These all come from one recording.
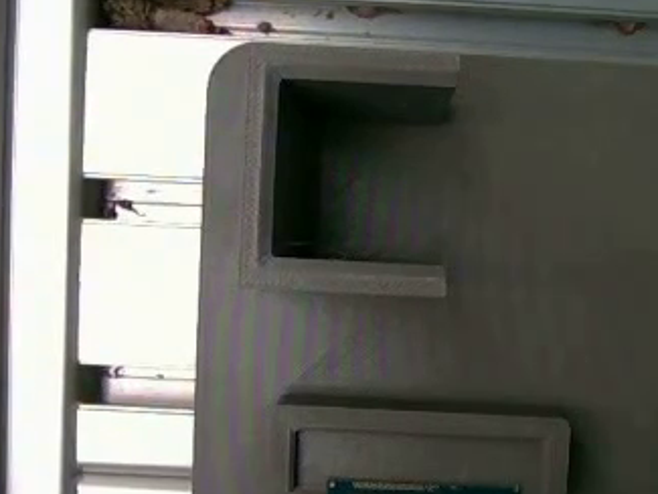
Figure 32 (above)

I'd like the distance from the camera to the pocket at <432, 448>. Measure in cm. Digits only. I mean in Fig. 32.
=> 15.5
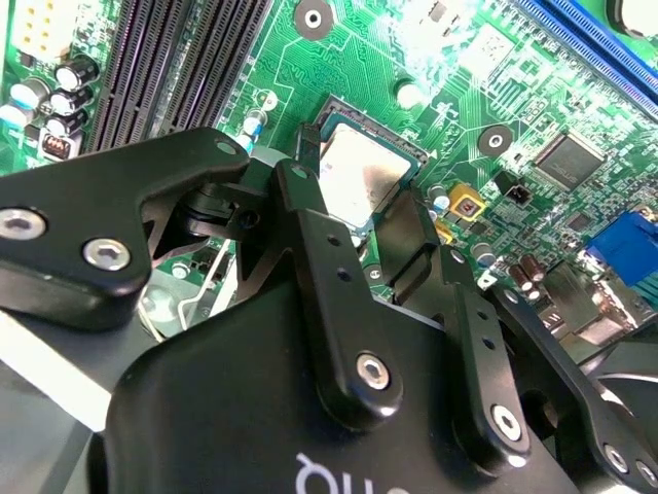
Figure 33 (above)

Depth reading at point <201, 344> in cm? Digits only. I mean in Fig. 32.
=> 16.6
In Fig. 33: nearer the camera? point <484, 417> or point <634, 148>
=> point <484, 417>
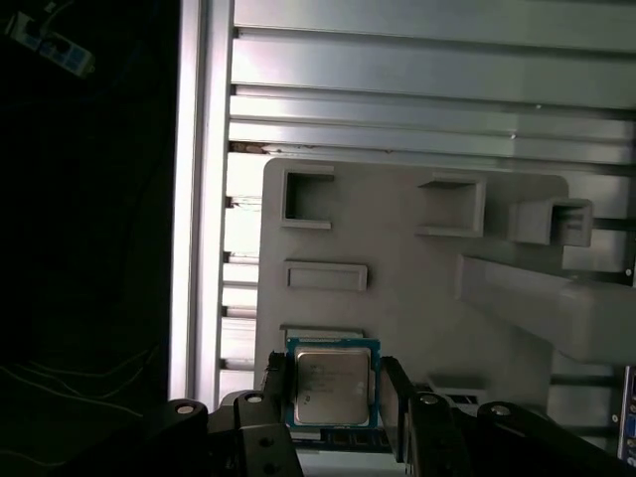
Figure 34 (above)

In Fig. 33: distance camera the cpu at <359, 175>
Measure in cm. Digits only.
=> 14.8
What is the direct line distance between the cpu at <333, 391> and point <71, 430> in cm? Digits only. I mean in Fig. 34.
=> 134.5
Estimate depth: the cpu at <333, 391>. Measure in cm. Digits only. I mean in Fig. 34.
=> 15.5
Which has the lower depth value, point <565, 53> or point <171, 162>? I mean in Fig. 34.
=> point <565, 53>
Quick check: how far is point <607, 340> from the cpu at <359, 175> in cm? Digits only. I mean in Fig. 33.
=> 11.7
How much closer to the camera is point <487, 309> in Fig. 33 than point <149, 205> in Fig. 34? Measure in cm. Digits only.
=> 101.1
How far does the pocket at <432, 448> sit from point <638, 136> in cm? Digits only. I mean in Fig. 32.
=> 7.5
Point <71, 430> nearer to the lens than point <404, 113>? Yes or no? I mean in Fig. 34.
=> no
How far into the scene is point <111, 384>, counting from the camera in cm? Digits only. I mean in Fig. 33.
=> 6.1
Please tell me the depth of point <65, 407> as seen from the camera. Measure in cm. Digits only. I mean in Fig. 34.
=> 115.9
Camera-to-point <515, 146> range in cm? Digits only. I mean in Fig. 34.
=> 28.3
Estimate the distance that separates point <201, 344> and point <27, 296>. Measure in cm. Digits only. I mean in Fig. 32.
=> 4.1
